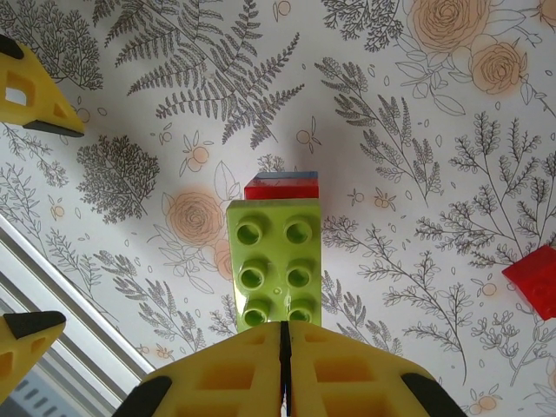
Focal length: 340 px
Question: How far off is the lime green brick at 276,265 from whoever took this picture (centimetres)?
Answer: Estimated at 12 centimetres.

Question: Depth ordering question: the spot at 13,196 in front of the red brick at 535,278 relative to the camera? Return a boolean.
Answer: False

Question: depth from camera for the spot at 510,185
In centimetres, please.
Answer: Looks like 21 centimetres.

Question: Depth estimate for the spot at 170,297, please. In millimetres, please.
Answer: It's about 251 millimetres away.

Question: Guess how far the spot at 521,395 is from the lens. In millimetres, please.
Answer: The camera is 245 millimetres from the spot at 521,395.

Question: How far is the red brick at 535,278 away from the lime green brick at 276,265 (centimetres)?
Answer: Estimated: 18 centimetres.

